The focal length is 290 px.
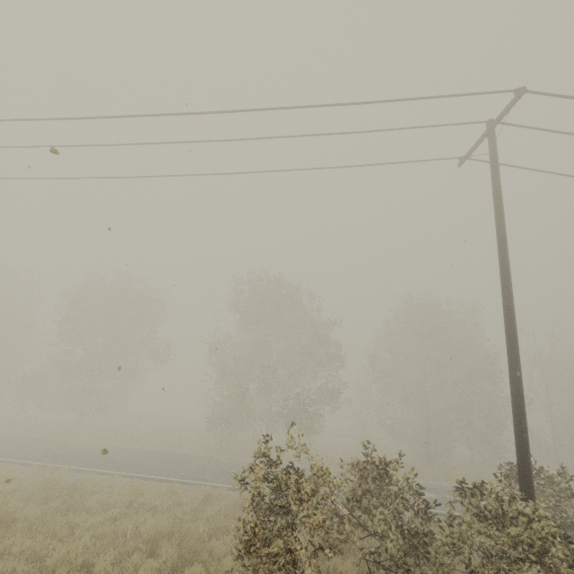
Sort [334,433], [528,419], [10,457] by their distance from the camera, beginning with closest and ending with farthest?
[10,457], [334,433], [528,419]

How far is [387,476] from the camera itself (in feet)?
23.8

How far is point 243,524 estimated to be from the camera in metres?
4.83

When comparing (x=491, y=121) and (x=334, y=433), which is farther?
(x=334, y=433)

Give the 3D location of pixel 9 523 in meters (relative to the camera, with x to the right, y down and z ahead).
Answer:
(-6.94, 5.91, 7.18)

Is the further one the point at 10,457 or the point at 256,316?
the point at 256,316

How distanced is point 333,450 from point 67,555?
89.2 feet

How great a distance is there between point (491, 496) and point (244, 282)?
24.3 metres

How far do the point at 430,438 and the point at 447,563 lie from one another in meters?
20.8

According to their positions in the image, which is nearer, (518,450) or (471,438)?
(518,450)

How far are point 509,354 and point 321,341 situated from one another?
19298mm

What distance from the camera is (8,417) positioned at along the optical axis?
27.9 m

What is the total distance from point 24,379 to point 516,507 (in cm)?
3406

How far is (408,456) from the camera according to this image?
96.8ft

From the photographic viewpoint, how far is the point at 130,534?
26.1 feet

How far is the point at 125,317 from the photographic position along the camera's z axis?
32031 millimetres

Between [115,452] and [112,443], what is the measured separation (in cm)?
488

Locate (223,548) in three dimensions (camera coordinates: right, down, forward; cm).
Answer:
(-154, 635, 697)

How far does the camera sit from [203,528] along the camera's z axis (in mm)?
8273

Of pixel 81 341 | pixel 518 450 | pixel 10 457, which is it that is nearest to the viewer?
pixel 518 450

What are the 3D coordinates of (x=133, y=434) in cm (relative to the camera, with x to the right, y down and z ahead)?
(-1288, 1235, 2403)

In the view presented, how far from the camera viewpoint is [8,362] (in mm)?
34469

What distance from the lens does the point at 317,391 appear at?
91.2 feet
